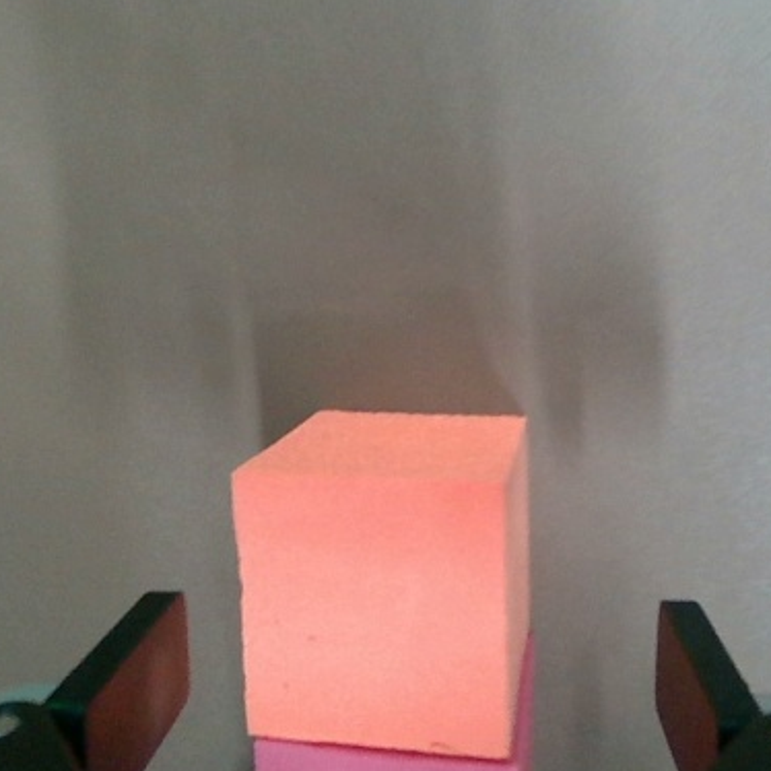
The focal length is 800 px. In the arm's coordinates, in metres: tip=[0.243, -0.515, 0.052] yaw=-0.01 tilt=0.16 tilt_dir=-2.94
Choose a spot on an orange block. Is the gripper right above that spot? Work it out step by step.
Orange block: pixel (386, 576)
Spot straight below the gripper: (428, 630)
Offset right in the image ≈ -0.009 m
Offset up in the image ≈ 0.012 m
Image right, in the arm's axes = (cos(yaw), sin(yaw)) = (cos(-0.01), sin(-0.01)) = (1.000, -0.010)
Image up, in the arm's axes = (-sin(yaw), cos(yaw)) = (0.010, 1.000)
Move = offset right × image right + offset up × image up = -0.009 × (1.000, -0.010) + 0.012 × (0.010, 1.000) = (-0.009, 0.012) m
Target = tip + move = (0.243, -0.515) + (-0.009, 0.012) = (0.234, -0.503) m
Length of the move = √((-0.009)² + 0.012²) = 0.015 m
Lined up (within 0.02 m)? 0.015 < 0.02, so yes
